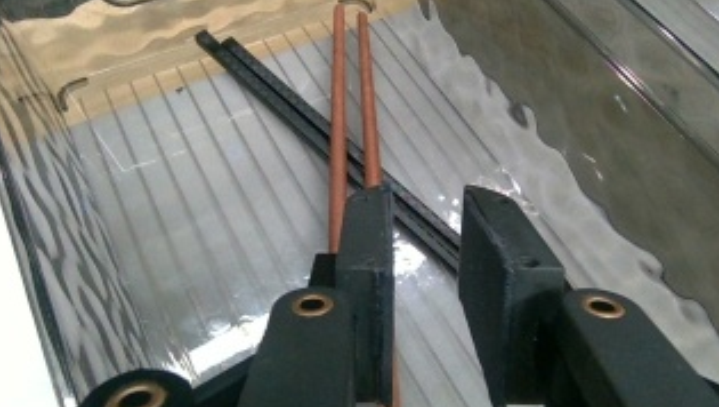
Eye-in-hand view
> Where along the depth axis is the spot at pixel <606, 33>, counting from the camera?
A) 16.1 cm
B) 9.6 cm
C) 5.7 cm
A)
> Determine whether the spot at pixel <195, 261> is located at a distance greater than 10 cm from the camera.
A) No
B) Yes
B)
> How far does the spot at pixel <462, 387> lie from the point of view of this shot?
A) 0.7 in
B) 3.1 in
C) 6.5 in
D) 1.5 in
C)
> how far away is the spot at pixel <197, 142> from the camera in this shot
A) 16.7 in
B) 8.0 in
B)
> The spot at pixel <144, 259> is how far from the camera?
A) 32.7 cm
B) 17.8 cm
B)
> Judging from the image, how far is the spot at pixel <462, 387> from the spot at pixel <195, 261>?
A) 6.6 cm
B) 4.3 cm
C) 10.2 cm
C)
